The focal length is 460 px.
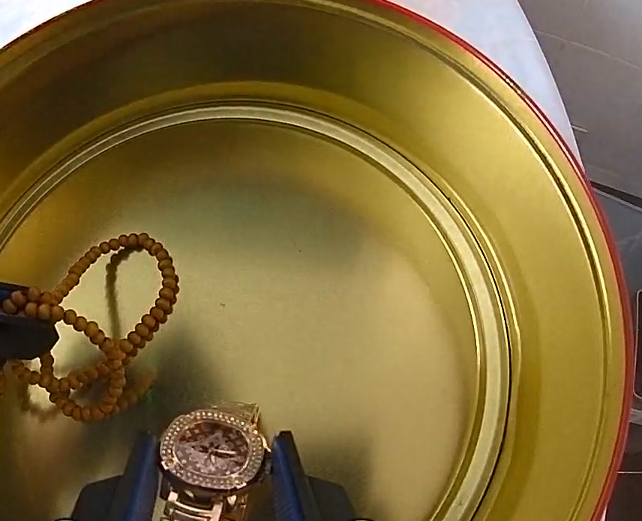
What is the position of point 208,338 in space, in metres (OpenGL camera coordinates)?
(-0.044, -0.031, -0.176)

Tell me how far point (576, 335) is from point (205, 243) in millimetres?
150

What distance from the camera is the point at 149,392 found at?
0.544 feet

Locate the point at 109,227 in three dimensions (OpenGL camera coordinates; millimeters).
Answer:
(-98, 18, -199)

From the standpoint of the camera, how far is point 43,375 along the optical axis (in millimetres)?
150

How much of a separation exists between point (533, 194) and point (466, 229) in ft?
0.168

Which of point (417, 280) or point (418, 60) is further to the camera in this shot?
point (417, 280)

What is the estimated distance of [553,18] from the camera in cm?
59.7

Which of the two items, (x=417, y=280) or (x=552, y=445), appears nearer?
(x=552, y=445)

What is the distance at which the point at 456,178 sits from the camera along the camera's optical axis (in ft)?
0.619

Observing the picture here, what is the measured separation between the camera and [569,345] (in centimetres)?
12.8

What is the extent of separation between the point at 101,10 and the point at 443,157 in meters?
0.154

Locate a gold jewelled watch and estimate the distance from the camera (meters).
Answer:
(213, 448), 0.113 meters

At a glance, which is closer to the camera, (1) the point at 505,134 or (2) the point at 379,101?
(1) the point at 505,134

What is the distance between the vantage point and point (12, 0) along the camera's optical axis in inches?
12.58

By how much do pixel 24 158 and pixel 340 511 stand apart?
216mm

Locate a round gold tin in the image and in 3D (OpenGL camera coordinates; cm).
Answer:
(550,190), at (7.4, 2.4, -13.3)

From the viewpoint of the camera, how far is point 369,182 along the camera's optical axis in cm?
20.8

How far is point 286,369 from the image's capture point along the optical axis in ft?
0.562

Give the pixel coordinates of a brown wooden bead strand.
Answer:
[123, 347]
